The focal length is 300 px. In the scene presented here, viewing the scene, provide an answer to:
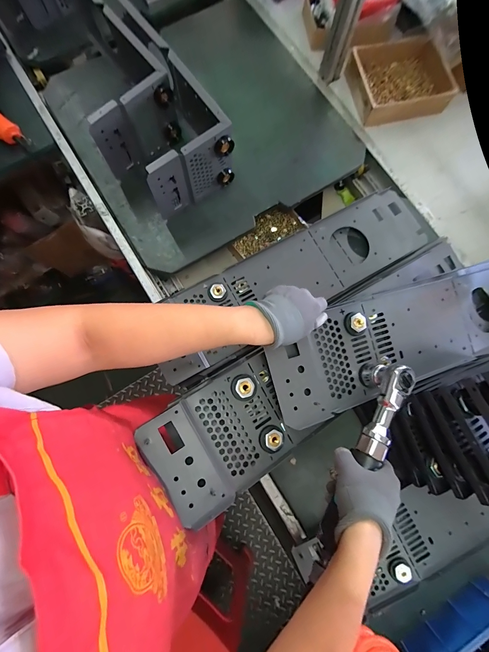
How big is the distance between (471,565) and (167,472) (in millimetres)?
585

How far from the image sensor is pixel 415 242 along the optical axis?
648 mm

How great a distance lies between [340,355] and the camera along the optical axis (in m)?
0.467

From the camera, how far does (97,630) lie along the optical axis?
19.0 cm

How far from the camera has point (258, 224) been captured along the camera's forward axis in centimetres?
73.3

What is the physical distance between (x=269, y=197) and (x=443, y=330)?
17.59 inches

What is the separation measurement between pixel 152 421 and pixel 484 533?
2.079 feet

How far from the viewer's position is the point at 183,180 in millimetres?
589

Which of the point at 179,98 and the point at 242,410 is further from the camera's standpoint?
the point at 179,98

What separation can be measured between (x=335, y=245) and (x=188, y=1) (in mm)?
794

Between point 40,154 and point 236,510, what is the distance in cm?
136.2

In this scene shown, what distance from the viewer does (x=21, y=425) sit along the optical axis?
217mm

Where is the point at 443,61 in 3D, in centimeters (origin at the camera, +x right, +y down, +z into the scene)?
(47.9, -63.8, 71.4)

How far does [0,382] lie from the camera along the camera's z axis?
0.223 metres

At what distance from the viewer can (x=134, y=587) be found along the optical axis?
0.221m

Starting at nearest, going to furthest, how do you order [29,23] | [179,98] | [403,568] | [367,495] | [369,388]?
[367,495], [369,388], [403,568], [179,98], [29,23]

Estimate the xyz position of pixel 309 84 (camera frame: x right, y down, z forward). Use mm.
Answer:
(166, -617, 757)

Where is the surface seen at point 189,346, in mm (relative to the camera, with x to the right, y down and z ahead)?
(-66, 25, 353)

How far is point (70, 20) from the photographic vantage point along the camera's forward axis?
0.754 metres

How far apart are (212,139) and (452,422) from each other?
0.606m

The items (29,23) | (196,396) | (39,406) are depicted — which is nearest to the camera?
(39,406)

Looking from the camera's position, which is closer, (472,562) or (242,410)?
(242,410)

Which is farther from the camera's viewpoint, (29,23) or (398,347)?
(29,23)
